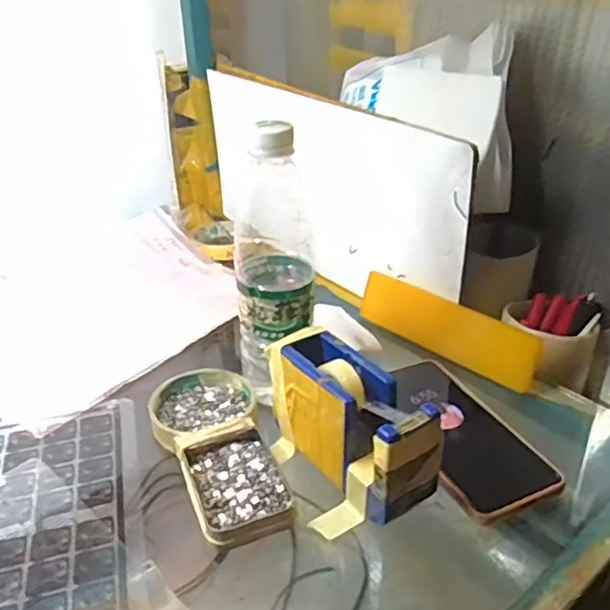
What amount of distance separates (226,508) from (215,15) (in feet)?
2.500

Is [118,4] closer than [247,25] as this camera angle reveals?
Yes

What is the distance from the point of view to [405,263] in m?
0.613

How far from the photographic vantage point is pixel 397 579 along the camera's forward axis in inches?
21.53

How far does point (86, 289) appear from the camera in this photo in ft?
2.268

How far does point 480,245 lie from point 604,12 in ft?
0.833

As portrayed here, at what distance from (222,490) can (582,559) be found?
0.236 meters

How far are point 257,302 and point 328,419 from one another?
108mm

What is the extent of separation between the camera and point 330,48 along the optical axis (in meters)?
0.887

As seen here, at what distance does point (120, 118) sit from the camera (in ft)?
2.566

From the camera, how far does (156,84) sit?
783mm

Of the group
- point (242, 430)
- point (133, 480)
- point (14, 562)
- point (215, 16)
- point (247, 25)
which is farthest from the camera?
point (247, 25)

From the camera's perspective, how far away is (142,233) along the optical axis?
0.764m

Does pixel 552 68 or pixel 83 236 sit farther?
pixel 83 236

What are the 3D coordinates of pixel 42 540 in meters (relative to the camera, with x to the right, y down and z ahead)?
(-0.173, 0.155, 0.403)

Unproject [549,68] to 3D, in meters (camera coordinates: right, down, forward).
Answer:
(0.227, -0.221, 0.570)

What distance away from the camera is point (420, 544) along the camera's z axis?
0.563 metres

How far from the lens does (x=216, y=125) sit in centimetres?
81.8

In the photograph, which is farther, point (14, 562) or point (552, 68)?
point (552, 68)

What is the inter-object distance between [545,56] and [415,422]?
393mm

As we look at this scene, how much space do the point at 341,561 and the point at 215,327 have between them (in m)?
0.258

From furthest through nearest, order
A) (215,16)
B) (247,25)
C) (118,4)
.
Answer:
(247,25) → (215,16) → (118,4)

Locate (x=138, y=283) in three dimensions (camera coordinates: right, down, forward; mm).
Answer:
(-194, -25, 714)
